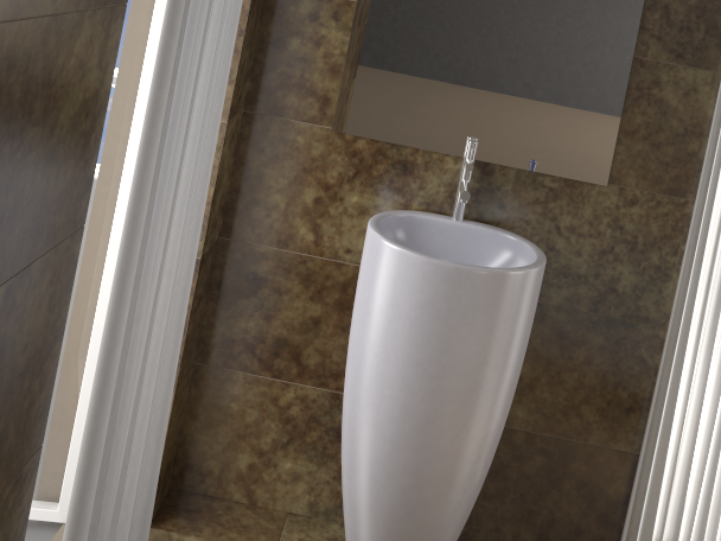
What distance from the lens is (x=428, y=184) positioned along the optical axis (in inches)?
113

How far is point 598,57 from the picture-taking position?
8.89 feet

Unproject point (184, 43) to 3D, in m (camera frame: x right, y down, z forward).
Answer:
(-0.32, -0.40, 1.85)

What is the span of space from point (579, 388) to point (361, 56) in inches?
43.0

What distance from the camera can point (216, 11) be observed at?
204cm

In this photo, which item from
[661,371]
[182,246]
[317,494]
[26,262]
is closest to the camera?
[26,262]

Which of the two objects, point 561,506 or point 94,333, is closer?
point 94,333

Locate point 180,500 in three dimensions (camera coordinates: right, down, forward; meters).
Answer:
(-0.48, 0.59, 3.13)

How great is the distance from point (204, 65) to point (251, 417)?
1.29 meters

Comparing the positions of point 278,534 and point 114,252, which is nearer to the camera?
point 114,252

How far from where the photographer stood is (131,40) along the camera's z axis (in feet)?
8.45

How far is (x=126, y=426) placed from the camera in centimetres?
213

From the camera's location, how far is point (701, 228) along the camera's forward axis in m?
2.82

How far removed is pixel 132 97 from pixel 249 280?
0.64 meters

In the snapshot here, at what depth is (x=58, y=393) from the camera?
286 cm

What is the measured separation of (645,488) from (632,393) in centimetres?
24

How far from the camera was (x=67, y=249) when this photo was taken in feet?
5.42

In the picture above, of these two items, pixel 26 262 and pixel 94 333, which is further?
pixel 94 333

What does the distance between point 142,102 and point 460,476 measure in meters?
1.19

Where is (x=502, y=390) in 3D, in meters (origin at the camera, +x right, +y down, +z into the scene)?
(0.34, 0.28, 2.63)

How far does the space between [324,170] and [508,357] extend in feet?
2.35

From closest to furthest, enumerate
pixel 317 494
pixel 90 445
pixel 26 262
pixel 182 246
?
pixel 26 262
pixel 90 445
pixel 182 246
pixel 317 494

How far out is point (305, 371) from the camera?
305cm
